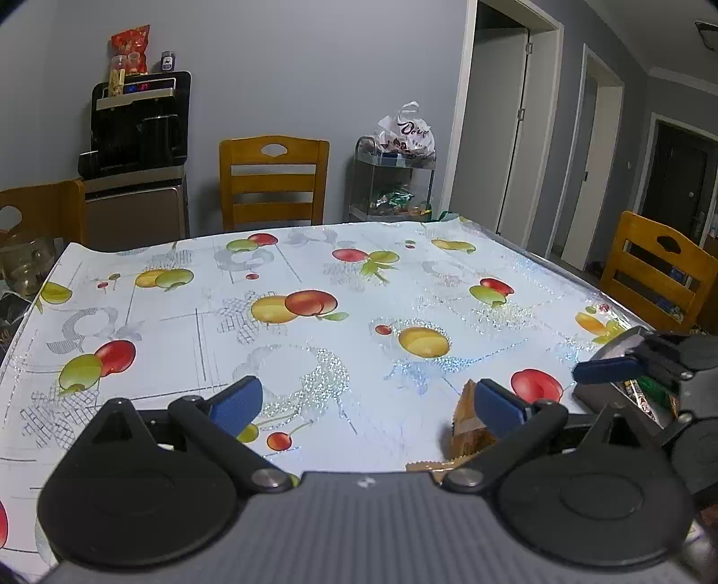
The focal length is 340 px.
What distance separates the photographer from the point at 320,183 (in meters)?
1.240

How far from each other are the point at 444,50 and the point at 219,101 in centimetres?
111.6

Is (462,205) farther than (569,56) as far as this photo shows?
Yes

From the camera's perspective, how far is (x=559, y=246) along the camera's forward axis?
2.940 metres

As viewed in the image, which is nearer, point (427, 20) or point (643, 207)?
point (427, 20)

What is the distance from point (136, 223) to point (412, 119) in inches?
44.31

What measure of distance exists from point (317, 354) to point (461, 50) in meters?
1.789

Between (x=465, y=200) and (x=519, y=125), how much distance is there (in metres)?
0.807

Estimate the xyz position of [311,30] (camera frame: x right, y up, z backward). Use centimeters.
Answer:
(-22.1, 111.6, -104.2)

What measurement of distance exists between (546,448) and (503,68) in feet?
9.102

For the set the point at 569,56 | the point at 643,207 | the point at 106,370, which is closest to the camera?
the point at 106,370

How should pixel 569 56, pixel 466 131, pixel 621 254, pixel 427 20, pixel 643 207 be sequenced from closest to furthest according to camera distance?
pixel 621 254 → pixel 427 20 → pixel 569 56 → pixel 466 131 → pixel 643 207

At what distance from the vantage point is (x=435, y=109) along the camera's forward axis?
1468mm

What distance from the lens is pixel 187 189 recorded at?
1164mm

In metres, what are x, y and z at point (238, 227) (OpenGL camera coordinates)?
(-0.497, 0.277, -1.229)

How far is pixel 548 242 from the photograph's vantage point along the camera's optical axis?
2.419 metres

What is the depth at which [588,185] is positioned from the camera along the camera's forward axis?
8.617 feet

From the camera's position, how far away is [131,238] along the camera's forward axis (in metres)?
0.819

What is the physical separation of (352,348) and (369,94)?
4.510 feet

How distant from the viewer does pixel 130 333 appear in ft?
0.940

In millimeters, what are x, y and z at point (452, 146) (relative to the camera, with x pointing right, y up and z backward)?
(475, 819, -1621)

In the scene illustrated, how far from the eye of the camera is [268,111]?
45.67 inches

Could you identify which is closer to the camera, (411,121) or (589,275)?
(411,121)
